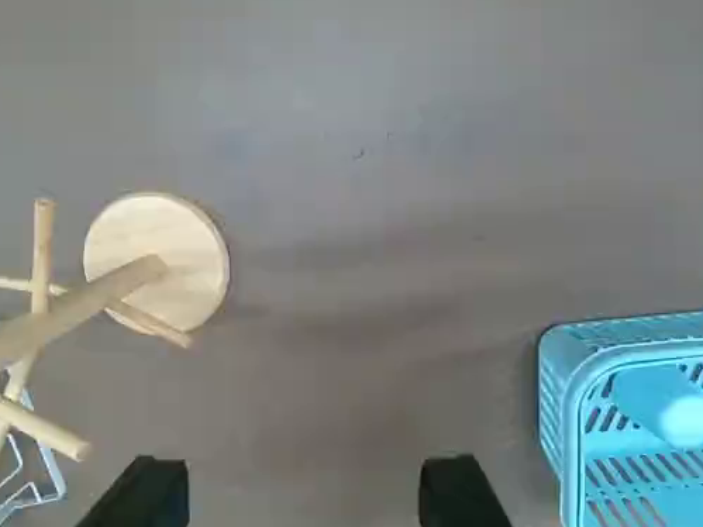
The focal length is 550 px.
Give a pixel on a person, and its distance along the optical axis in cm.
There isn't a person in this view.
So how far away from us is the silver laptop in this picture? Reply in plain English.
This photo doesn't show any silver laptop.
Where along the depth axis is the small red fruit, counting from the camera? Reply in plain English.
No small red fruit in view, so I can't say.
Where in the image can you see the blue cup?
(669, 406)
